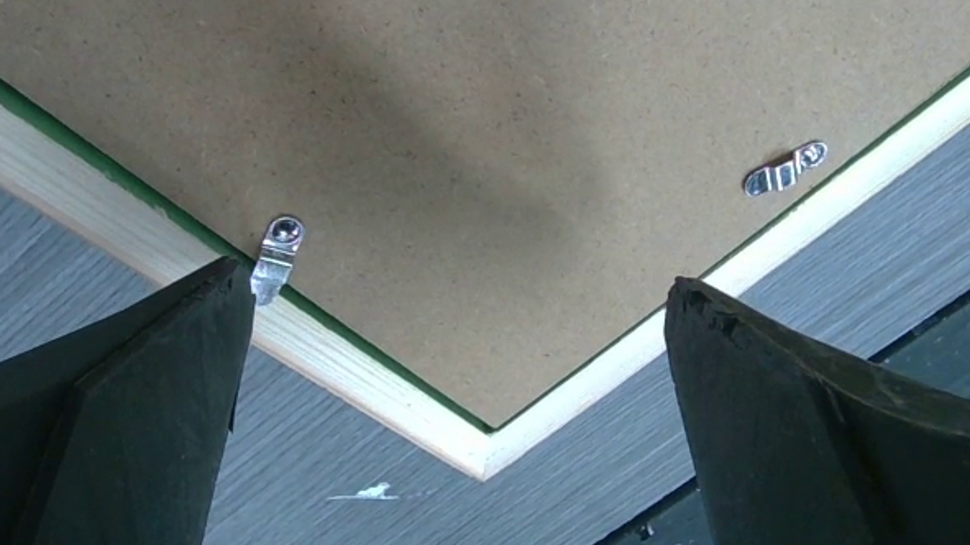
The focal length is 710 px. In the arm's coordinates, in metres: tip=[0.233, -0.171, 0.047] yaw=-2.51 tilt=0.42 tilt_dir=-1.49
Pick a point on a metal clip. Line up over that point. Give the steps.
Metal clip: at (777, 176)
Going straight down, the gripper lands at: (439, 233)
Gap right in the image ~ 0.088 m
Gap up in the image ~ 0.006 m
Image right, in the arm's axes = (cos(yaw), sin(yaw)) = (cos(-2.51), sin(-2.51)) = (-0.807, -0.590)
Image up, in the arm's axes = (-sin(yaw), cos(yaw)) = (0.590, -0.807)
Move = gap right * image right + gap up * image up = 0.088 * (-0.807, -0.590) + 0.006 * (0.590, -0.807) = (-0.067, -0.057) m
Goal = tip + move = (0.233, -0.171) + (-0.067, -0.057) = (0.166, -0.228) m
Length of the move = sqrt((-0.067)**2 + (-0.057)**2) = 0.088 m
Lined up before the move (within 0.02 m)? 0.088 >= 0.02, so no
